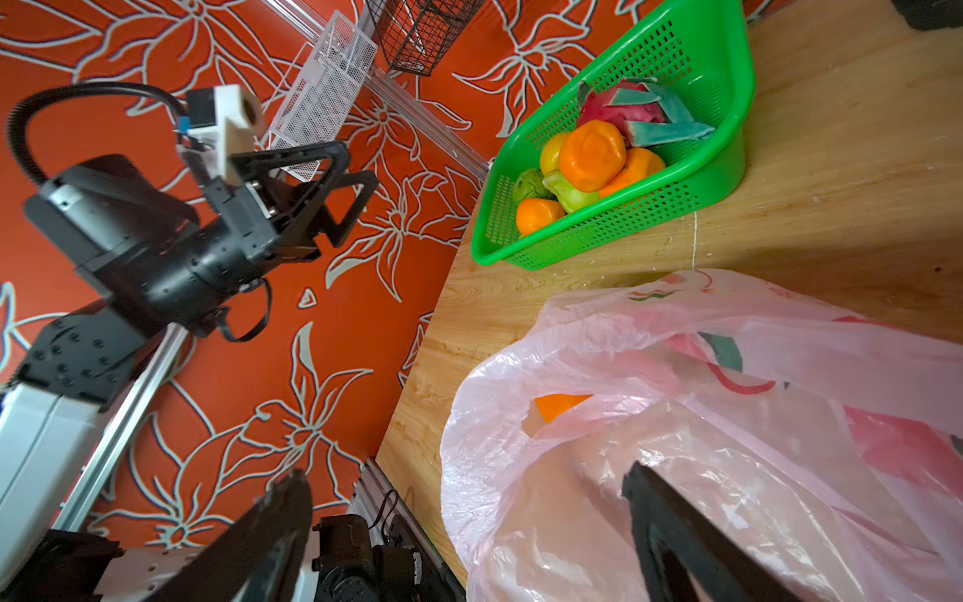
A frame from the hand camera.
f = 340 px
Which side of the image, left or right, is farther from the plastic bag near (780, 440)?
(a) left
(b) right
a
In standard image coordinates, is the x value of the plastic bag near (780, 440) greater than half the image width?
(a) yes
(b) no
a
